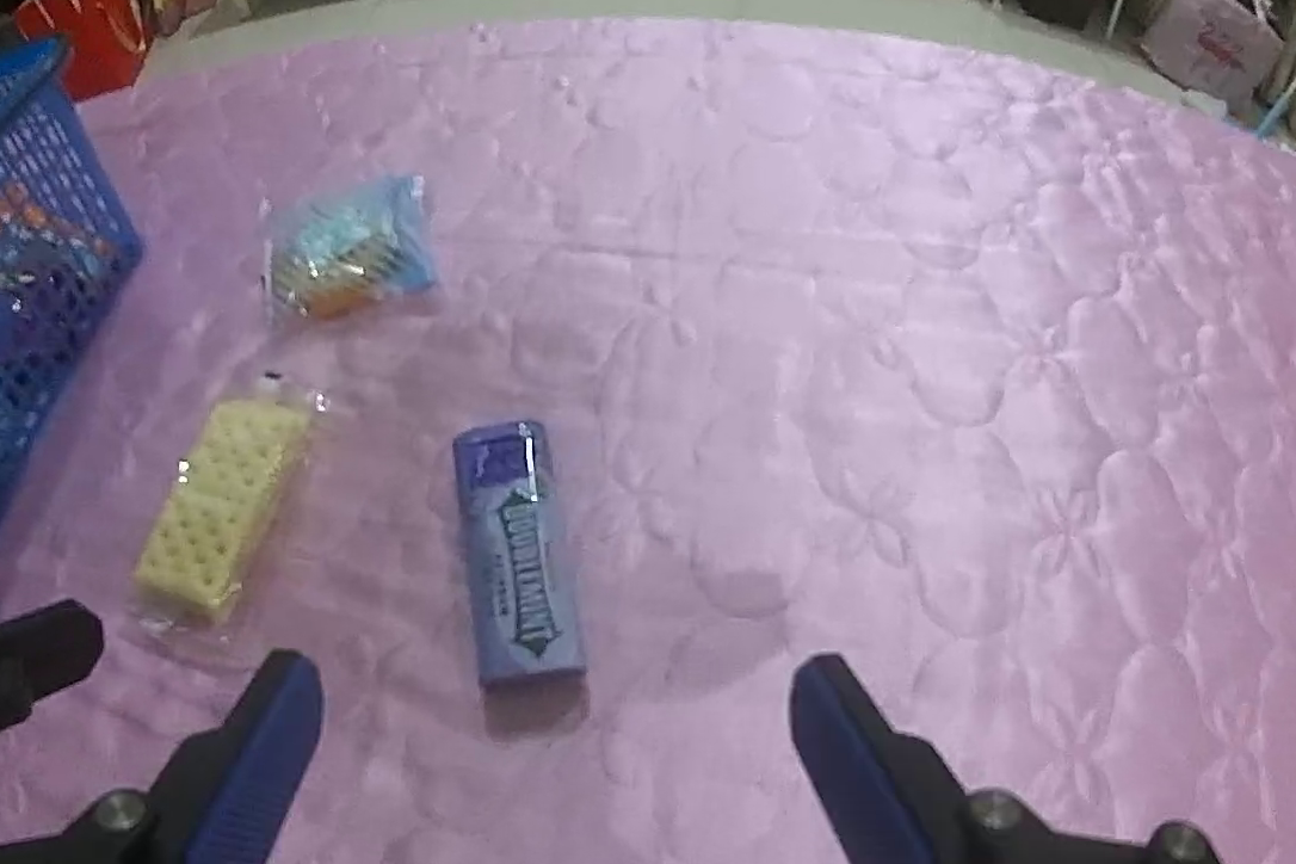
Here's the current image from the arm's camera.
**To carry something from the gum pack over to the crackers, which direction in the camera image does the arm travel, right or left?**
Left

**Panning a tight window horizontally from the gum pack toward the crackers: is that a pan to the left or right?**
Left

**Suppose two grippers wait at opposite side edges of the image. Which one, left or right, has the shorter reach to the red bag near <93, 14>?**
Left

